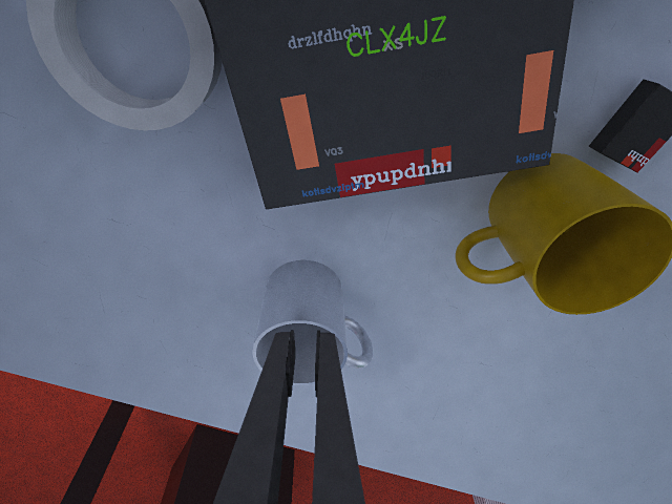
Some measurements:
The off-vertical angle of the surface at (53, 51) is 90°.
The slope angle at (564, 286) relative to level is 90°.
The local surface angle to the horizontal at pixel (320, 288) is 89°.
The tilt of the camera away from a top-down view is 34°.
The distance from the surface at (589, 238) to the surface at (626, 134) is 8.2 centimetres.
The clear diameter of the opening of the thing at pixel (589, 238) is 8.3 centimetres.
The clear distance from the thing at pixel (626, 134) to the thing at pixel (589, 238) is 1.0 centimetres.
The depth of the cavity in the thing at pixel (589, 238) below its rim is 8.4 centimetres.
